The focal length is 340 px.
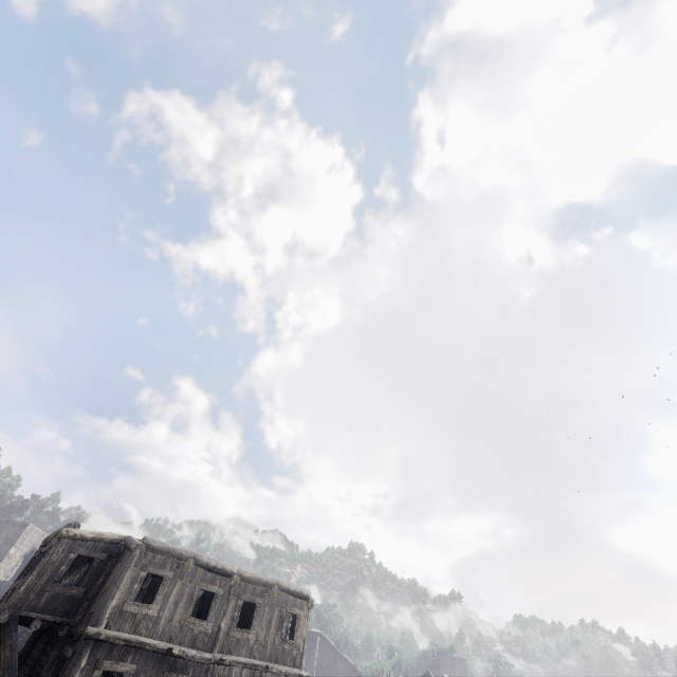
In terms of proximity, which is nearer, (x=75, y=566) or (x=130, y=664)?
(x=130, y=664)

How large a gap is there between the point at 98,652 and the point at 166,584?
2.54 m

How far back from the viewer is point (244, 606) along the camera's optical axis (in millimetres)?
16922

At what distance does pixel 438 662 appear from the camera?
5978 cm

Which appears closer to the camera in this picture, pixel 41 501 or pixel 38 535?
pixel 38 535

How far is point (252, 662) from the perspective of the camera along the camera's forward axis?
1400 cm

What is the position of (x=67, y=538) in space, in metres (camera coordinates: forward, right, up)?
(13.68, -10.97, -8.10)

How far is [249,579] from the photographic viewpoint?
610 inches

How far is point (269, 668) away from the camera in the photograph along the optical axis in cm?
1412

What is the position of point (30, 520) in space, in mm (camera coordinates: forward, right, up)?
(68938, -62798, -37162)

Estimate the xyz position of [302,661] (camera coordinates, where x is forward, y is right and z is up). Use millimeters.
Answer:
(15383, -1658, -14686)

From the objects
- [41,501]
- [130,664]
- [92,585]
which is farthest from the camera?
[41,501]

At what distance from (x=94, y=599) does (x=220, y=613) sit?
4814mm

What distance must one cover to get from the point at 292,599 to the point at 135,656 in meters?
6.86

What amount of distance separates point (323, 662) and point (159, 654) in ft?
133

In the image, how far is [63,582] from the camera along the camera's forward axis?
16.1m

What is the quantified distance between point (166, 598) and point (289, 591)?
228 inches

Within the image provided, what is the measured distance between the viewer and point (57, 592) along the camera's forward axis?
1276 centimetres

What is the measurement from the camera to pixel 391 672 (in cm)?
4584

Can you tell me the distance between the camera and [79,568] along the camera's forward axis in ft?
54.9

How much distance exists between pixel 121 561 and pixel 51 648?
11.6ft

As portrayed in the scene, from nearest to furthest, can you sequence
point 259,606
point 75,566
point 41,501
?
point 259,606 < point 75,566 < point 41,501

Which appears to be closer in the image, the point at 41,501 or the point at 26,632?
the point at 26,632
